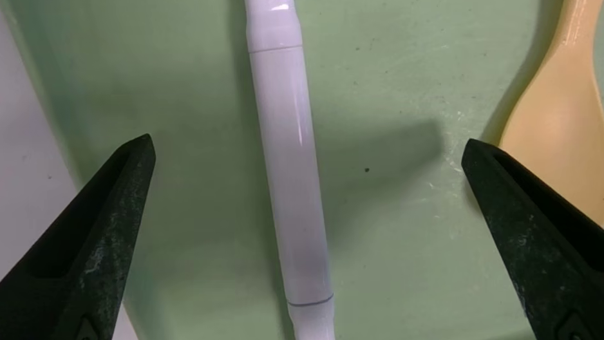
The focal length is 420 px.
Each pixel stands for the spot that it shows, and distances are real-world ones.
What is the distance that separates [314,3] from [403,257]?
90mm

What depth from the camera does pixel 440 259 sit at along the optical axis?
150 millimetres

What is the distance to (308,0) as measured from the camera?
124 mm

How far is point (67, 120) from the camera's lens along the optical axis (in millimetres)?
125

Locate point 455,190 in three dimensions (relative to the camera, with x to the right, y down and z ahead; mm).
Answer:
(52, 7, 144)

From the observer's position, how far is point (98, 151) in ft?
0.421

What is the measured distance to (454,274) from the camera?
5.98 inches

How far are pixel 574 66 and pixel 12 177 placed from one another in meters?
0.182

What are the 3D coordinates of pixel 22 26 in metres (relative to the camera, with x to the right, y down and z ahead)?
(-0.084, -0.043, 0.119)

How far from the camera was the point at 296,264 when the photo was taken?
13.0 centimetres

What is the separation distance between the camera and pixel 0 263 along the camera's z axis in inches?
5.42

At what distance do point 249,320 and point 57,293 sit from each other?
91 millimetres

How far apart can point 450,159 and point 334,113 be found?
4.2cm

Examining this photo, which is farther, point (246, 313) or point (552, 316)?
point (246, 313)

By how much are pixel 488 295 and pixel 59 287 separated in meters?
0.142

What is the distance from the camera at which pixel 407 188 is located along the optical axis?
0.466ft

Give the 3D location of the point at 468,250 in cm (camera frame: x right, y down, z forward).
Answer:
(5.8, 2.8, 15.0)

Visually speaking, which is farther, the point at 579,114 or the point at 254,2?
the point at 579,114

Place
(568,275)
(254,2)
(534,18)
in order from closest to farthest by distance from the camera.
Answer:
(568,275) → (254,2) → (534,18)

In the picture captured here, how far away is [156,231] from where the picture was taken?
13.7 centimetres

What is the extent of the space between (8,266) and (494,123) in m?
0.173

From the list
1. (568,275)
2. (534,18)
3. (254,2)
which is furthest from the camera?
(534,18)

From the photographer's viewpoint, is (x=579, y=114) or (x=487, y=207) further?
(x=579, y=114)
